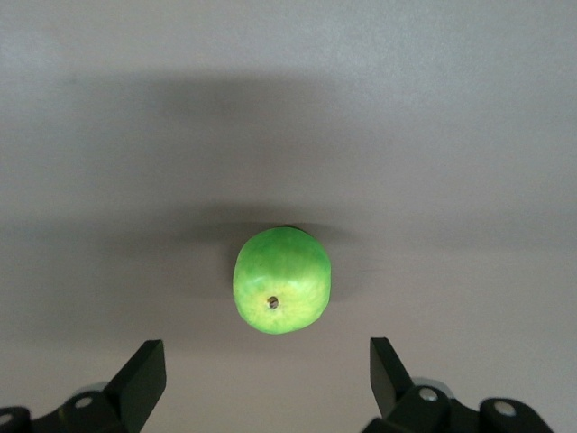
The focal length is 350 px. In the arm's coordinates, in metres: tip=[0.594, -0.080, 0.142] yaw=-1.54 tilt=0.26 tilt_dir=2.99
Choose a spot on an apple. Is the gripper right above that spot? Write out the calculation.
Apple: pixel (281, 280)
Going straight down, the gripper lands at: (280, 251)
Gap right in the picture ~ 0.002 m
Gap up in the picture ~ -0.015 m
Picture right, in the arm's axes = (cos(yaw), sin(yaw)) = (cos(-1.54), sin(-1.54)) = (0.031, -1.000)
Picture up, in the arm's axes = (-sin(yaw), cos(yaw)) = (1.000, 0.031)
Move = gap right * picture right + gap up * picture up = 0.002 * (0.031, -1.000) + (-0.015) * (1.000, 0.031) = (-0.015, -0.002) m
New position = tip + move = (0.594, -0.080) + (-0.015, -0.002) = (0.579, -0.082) m
Distance to move = sqrt((-0.015)**2 + (-0.002)**2) = 0.015 m
Lined up (within 0.02 m)? 0.015 < 0.02, so yes
